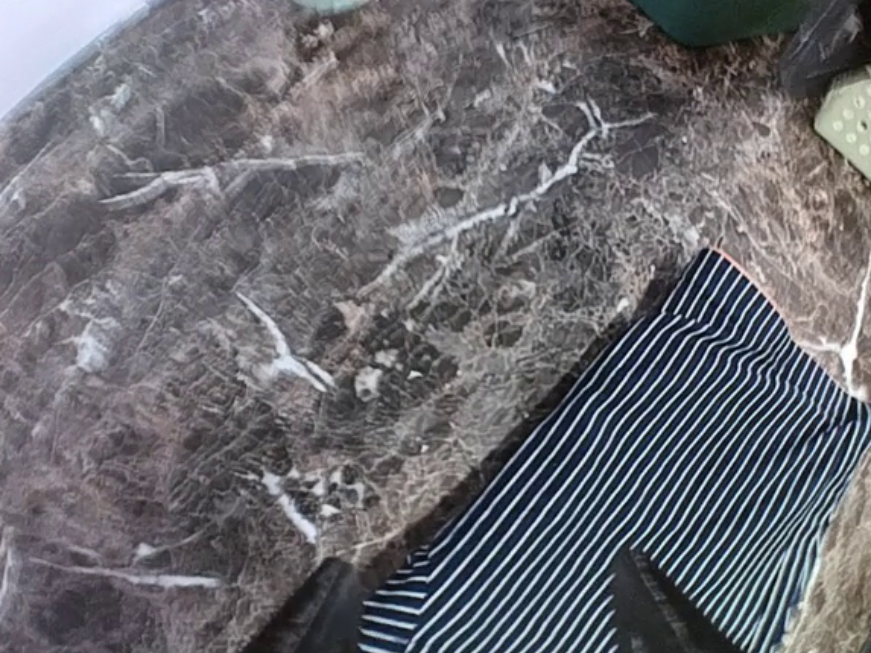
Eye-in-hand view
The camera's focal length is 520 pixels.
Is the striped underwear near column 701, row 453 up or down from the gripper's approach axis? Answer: Shift down.
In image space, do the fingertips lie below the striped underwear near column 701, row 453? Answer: Yes.
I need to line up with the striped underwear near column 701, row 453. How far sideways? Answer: 10.9 centimetres right, more or less.
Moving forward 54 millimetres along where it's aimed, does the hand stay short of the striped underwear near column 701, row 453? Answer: Yes.
